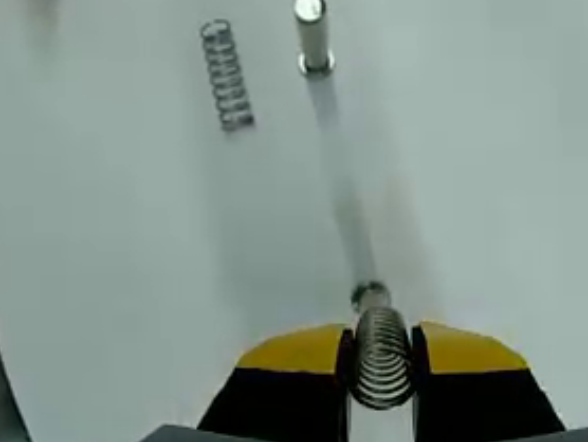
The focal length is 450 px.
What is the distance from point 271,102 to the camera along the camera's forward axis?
0.201 meters

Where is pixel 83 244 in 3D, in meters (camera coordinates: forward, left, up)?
(0.208, 0.105, -0.015)

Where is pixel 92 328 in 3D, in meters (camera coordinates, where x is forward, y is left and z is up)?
(0.206, 0.102, -0.057)

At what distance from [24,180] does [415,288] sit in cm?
20.6

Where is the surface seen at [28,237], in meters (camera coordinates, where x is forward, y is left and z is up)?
(0.211, 0.143, -0.015)

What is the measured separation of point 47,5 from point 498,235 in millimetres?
276

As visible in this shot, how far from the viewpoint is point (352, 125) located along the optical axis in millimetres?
197

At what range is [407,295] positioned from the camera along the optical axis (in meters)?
0.193

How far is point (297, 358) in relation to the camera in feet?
0.312

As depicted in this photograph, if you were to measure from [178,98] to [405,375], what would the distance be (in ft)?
0.529

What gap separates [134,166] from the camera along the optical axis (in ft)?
0.675

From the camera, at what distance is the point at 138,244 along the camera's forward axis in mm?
205

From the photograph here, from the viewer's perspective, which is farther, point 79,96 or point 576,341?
point 79,96

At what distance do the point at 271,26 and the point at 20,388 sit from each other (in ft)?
0.800

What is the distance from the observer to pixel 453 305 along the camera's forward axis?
0.191 metres

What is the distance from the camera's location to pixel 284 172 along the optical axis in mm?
199

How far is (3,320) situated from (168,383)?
0.347ft

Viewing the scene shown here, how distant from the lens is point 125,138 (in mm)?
207

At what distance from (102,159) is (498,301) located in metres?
0.199
